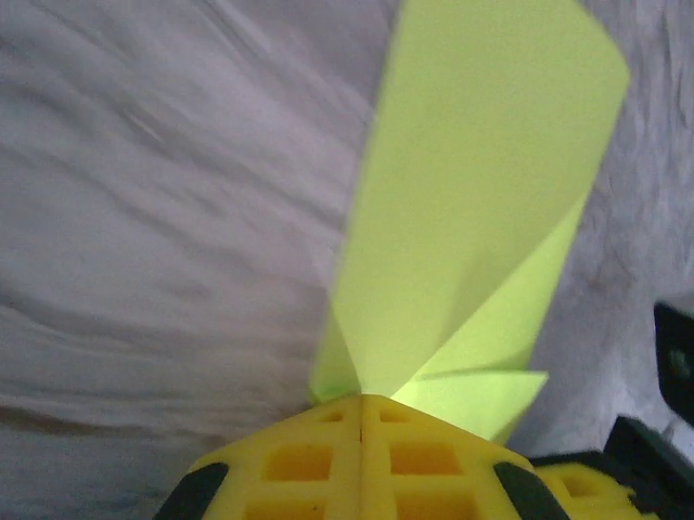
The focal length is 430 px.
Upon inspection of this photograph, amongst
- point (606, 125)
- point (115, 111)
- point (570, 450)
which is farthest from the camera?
point (570, 450)

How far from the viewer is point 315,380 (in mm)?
84

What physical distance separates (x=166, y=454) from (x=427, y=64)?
81 millimetres

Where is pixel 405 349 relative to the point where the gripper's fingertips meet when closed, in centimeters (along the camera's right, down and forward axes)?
(1.1, -1.4, 0.6)

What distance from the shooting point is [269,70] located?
60 millimetres

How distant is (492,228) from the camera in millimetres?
109

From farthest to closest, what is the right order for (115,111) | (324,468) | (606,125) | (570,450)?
(570,450) → (606,125) → (324,468) → (115,111)

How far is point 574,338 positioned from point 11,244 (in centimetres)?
19.2

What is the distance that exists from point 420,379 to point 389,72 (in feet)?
0.236

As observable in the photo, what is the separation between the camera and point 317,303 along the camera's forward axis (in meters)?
0.078

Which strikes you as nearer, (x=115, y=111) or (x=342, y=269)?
(x=115, y=111)

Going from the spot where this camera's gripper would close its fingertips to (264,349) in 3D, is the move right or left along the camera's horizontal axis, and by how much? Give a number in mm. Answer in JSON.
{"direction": "left", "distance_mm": 17}

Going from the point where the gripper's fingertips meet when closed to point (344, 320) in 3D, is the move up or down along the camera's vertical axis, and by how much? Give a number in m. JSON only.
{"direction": "up", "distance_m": 0.023}

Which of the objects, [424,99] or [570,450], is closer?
[424,99]

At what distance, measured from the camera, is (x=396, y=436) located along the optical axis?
7.2 cm

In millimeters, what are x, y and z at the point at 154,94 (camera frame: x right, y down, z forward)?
(-24, -20, 51)

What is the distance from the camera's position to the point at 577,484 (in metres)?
0.144

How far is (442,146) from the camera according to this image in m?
0.088

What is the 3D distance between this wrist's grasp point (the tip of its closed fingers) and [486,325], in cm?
4.9

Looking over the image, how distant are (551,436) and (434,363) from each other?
130 millimetres

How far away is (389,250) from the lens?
86 mm

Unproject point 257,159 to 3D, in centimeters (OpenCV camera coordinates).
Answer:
(-1.4, -1.5, 6.3)

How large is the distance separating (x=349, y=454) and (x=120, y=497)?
35 mm

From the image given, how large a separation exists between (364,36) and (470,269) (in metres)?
0.061

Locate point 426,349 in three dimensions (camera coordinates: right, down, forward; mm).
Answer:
(18, 22, 105)

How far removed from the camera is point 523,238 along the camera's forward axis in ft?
0.396
